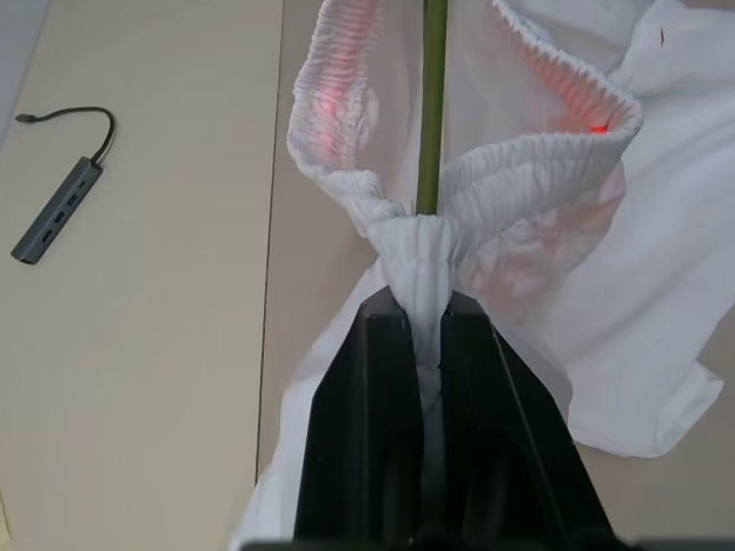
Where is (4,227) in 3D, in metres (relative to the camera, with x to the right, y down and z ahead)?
(-0.375, -0.049, 0.475)

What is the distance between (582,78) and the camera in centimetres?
9.7

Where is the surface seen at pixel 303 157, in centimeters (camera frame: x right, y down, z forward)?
(-1.6, -3.0, 11.9)

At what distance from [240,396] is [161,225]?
17.4 centimetres

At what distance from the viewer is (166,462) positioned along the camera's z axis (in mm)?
289

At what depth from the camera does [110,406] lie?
0.330 m

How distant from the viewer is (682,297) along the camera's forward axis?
0.204m

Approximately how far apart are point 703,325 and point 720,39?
15.1cm

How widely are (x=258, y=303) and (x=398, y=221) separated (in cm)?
23.7

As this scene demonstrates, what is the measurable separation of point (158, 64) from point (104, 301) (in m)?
0.256

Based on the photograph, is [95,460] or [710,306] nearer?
[710,306]

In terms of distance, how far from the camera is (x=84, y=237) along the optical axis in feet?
1.362

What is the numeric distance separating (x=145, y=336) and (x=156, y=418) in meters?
0.065

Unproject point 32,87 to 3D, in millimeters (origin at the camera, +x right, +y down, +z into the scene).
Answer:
(-408, -230, 562)

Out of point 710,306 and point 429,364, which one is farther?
point 710,306

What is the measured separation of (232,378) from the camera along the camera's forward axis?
0.293m

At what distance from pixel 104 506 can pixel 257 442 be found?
0.125 m

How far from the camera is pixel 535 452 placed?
6.0 cm

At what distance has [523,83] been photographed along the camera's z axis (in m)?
0.110

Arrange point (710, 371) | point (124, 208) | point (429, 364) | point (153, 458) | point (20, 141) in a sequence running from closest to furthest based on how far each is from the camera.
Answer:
1. point (429, 364)
2. point (710, 371)
3. point (153, 458)
4. point (124, 208)
5. point (20, 141)

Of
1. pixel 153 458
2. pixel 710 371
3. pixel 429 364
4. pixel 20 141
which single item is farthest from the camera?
pixel 20 141

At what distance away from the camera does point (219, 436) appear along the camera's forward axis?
280mm

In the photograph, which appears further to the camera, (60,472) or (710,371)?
(60,472)
